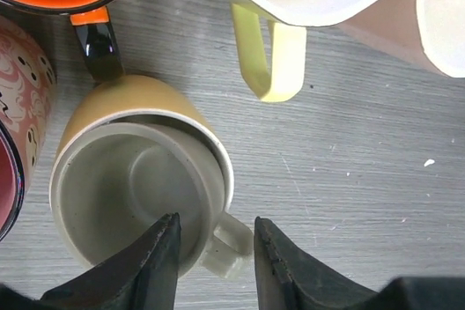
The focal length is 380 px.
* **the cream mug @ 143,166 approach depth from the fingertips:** 4cm
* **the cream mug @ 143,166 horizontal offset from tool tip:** left: 4cm
